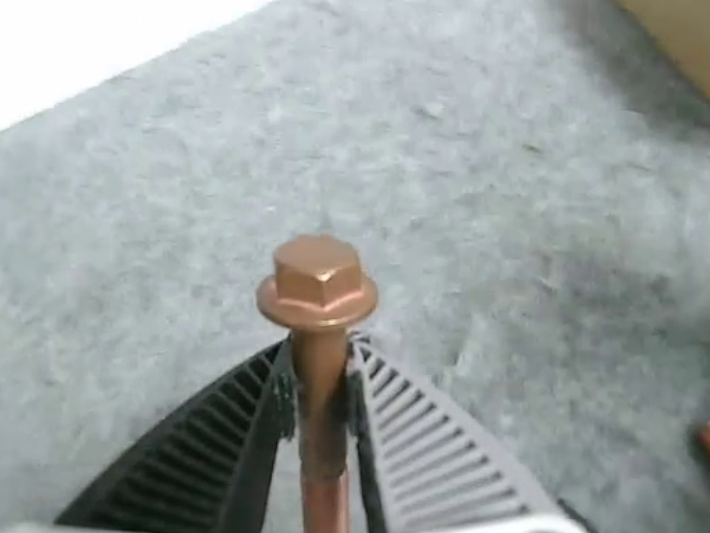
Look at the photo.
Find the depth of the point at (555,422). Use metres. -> I'd estimate 0.217 m.
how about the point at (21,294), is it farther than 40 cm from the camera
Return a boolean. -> false
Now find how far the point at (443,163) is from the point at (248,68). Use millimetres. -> approx 150 mm
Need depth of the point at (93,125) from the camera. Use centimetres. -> 37.8 cm.
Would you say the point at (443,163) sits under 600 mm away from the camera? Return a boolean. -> true
